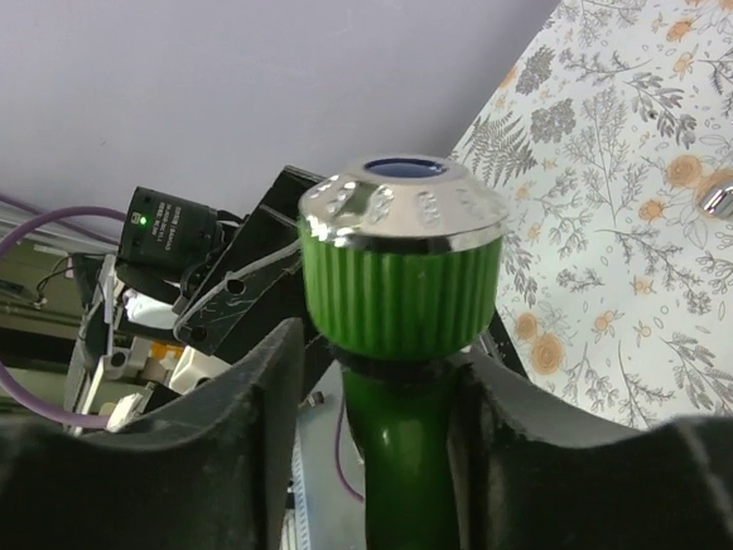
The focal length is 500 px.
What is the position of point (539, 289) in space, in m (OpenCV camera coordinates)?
(0.179, 0.015, 0.509)

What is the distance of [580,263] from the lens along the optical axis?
47.1cm

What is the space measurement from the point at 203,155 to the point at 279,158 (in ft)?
0.356

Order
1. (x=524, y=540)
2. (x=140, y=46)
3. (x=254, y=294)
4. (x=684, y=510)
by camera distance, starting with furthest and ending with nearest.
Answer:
(x=140, y=46)
(x=254, y=294)
(x=524, y=540)
(x=684, y=510)

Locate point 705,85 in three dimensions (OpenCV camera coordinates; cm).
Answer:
(28.5, -16.0, 40.6)

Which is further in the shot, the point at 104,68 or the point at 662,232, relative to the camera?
the point at 104,68

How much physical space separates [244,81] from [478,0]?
0.326 meters

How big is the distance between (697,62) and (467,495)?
472 mm

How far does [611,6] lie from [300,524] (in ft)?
2.805

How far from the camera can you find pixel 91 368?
70.1cm

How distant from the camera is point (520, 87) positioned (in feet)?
2.030

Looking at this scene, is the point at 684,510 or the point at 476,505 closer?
the point at 684,510

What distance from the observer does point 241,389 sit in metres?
0.093

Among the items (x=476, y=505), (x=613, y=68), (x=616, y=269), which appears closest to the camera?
(x=476, y=505)

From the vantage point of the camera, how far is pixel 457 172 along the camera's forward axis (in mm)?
107

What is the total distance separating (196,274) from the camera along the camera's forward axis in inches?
12.08

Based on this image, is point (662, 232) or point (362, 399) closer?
point (362, 399)

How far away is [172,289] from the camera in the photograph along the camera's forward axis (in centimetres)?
32.5

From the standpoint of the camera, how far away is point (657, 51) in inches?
17.91

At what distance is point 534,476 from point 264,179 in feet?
2.452

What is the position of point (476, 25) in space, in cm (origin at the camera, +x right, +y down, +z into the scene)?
(14.8, -33.6, 65.9)

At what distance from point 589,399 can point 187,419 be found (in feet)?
1.389

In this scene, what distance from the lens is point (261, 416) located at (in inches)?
3.84
